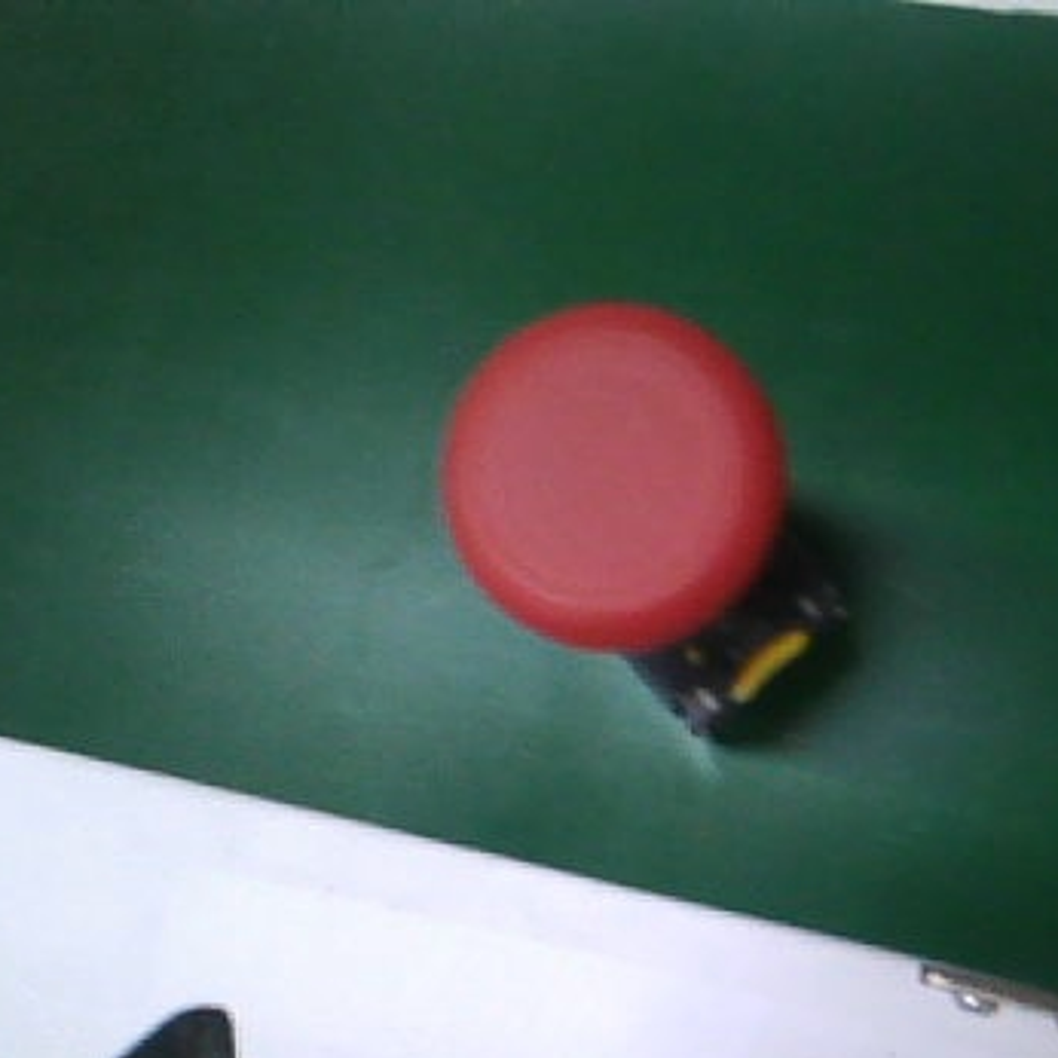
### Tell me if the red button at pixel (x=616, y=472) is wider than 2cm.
Yep.

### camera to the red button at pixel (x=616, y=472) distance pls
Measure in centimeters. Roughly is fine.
16cm.

